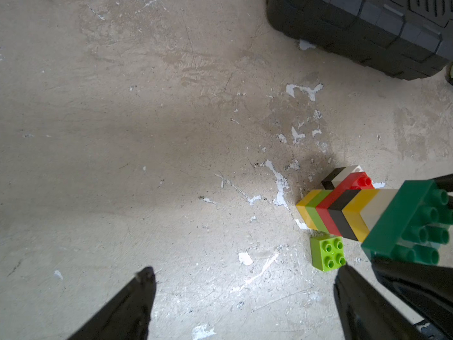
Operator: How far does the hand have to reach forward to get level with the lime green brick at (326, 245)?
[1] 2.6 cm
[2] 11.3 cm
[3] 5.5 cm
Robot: [2] 11.3 cm
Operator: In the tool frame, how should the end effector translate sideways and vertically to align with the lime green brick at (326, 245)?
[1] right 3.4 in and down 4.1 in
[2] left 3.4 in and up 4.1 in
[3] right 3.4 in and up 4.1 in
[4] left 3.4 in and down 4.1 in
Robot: [1] right 3.4 in and down 4.1 in
